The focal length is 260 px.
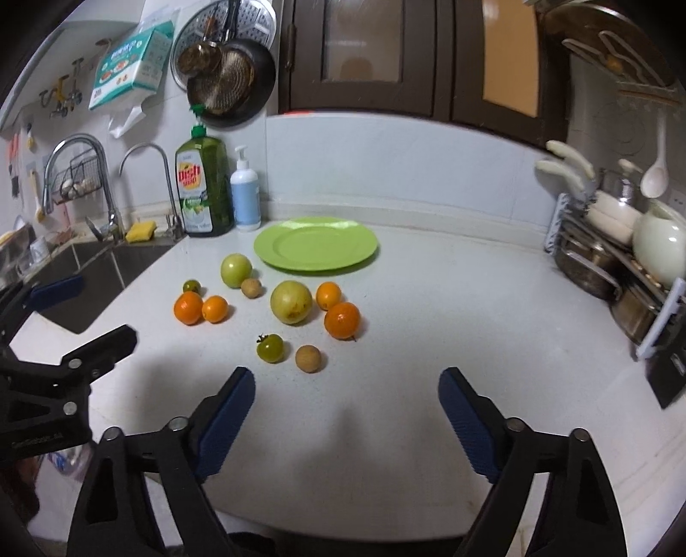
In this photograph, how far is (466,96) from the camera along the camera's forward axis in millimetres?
442

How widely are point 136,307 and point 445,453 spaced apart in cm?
44.3

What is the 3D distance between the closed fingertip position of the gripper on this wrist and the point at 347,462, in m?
0.109

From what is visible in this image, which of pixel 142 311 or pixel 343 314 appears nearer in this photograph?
pixel 343 314

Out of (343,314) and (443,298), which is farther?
(443,298)

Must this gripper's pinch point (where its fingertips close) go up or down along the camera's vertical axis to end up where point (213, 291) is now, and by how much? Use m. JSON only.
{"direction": "up", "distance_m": 0.041}

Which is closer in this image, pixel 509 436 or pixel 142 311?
pixel 509 436

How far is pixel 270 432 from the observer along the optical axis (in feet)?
0.644

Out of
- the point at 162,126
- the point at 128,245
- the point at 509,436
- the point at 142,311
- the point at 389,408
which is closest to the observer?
the point at 509,436

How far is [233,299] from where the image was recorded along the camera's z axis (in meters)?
0.343

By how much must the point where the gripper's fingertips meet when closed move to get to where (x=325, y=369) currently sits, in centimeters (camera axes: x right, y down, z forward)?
(-2.2, 3.9, 12.9)

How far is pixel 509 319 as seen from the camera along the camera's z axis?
330 millimetres

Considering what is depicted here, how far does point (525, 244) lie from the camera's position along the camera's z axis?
55.5 cm

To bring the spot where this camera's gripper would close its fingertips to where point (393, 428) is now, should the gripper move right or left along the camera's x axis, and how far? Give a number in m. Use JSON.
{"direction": "right", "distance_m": 0.039}

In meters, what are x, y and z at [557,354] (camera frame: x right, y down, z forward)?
(0.285, 0.082, 0.268)

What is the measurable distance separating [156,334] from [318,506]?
0.917 ft

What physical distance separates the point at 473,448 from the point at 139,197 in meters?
0.927

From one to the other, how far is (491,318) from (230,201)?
1.814 feet

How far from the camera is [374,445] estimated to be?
0.192m

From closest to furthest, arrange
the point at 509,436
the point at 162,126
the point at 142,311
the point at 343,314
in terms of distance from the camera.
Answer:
the point at 509,436 < the point at 343,314 < the point at 142,311 < the point at 162,126

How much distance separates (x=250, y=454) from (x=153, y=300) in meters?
0.297

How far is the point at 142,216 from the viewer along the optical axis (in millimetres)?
615

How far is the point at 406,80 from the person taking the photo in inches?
17.51

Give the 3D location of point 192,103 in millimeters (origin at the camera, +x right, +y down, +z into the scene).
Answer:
(-352, -437, 407)

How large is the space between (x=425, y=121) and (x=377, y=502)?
2.025 ft

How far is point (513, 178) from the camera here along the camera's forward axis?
0.484 metres

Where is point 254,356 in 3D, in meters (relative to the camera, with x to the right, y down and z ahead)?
(-0.099, 0.067, 0.266)
